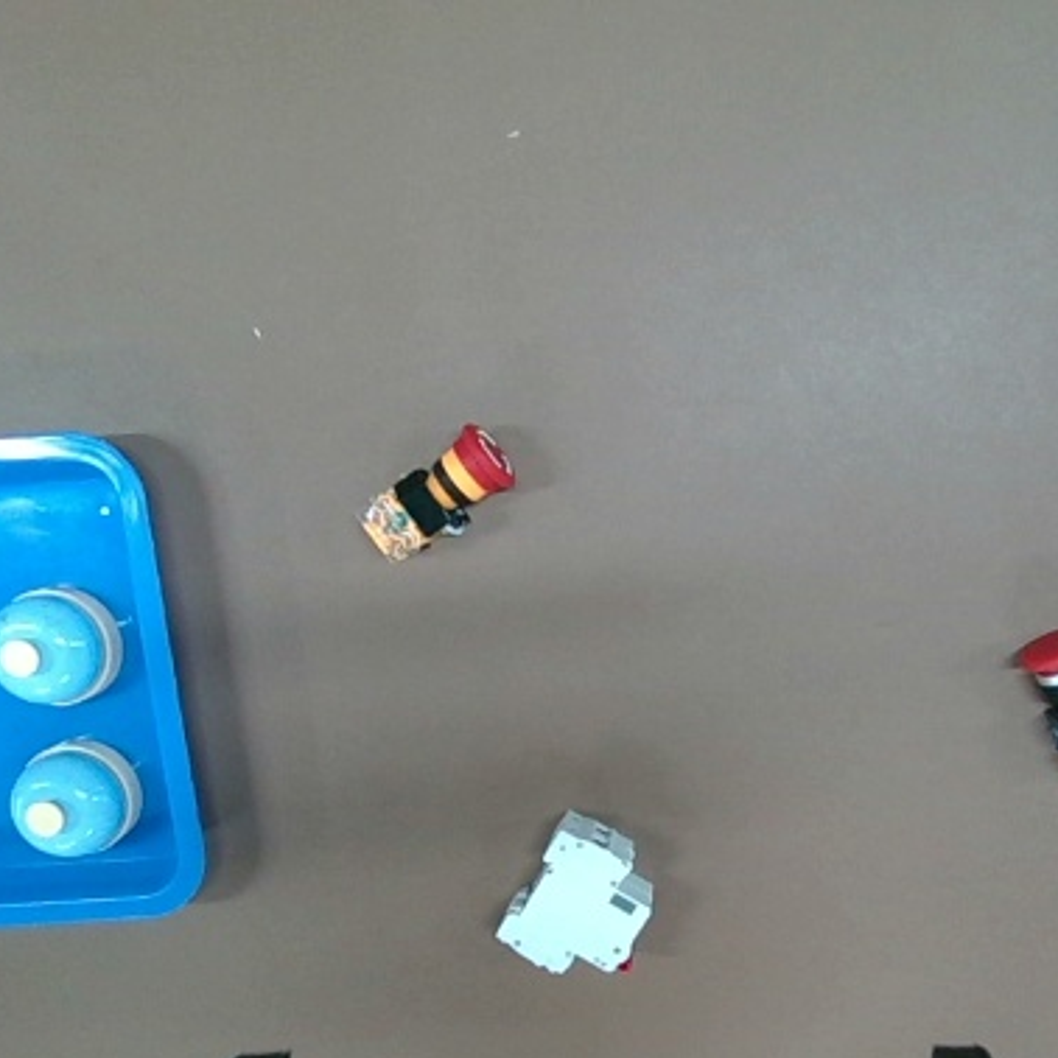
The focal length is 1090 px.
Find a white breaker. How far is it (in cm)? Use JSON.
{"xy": [572, 897], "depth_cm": 58.6}
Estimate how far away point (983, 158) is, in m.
0.537
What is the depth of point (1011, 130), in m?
0.534
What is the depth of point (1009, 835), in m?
0.610
